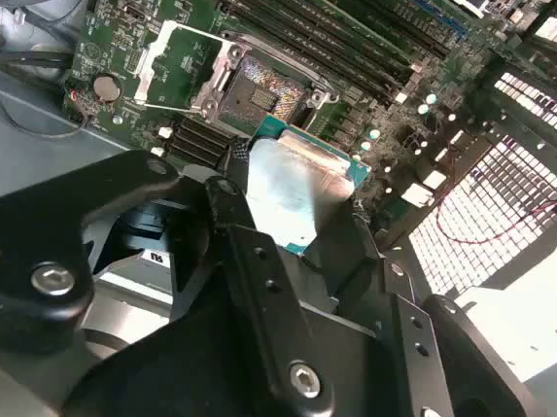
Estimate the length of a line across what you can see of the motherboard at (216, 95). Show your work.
Real size ≈ 31.0 cm
Endpoints: (66, 95), (468, 95)
Apparent size = 468 − 66 = 402 px
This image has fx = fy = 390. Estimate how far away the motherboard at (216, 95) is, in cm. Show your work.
Depth = focal length × real size / apparent size = 390 × 31.0 / 402 = 30.1 cm
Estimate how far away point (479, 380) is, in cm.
9.5
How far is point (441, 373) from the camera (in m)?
0.079
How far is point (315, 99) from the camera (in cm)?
30.1
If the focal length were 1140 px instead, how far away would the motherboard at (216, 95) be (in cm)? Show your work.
Depth = focal length × real size / apparent size = 1140 × 31.0 / 402 = 87.9 cm
